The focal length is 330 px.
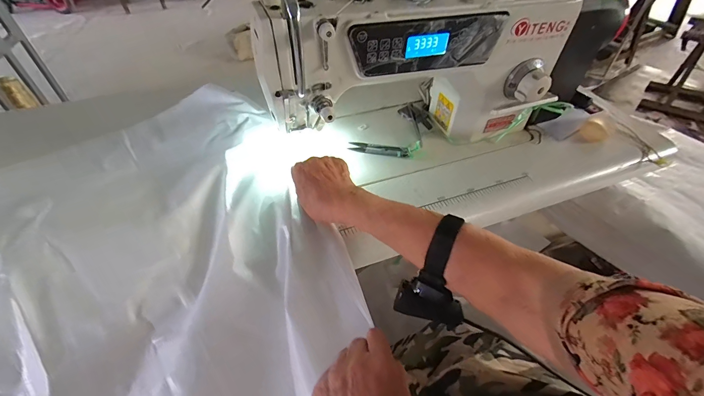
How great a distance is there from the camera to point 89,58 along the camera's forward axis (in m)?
2.002

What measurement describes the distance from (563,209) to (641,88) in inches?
31.04

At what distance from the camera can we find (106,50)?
6.851 feet

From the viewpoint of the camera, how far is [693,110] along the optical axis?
1.062 meters

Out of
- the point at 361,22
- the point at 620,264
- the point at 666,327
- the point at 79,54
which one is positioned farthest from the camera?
the point at 79,54

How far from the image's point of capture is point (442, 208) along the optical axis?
45.5 centimetres

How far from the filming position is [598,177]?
508 mm

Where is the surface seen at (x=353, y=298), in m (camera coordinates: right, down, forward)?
(0.001, 0.110, 0.359)

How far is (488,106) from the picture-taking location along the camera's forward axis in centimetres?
49.3

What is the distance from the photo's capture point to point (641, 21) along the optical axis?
129.7 centimetres

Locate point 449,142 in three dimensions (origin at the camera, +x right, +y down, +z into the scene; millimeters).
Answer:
(163, -93, 547)

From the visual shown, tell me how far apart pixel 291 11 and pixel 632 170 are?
0.552 meters

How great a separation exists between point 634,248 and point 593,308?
1.832 feet

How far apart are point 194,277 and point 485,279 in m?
0.309

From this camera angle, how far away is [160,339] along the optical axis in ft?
1.152

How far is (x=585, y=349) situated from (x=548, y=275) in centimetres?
6.3

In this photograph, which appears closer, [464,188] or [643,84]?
[464,188]

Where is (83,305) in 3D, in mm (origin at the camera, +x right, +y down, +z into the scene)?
(-280, 113, 342)

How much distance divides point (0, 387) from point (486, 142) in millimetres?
671

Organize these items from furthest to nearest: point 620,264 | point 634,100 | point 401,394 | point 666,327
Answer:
point 634,100 > point 620,264 > point 401,394 > point 666,327

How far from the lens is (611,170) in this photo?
51.2cm

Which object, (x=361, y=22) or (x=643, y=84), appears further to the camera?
(x=643, y=84)

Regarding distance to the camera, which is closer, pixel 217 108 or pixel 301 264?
pixel 301 264
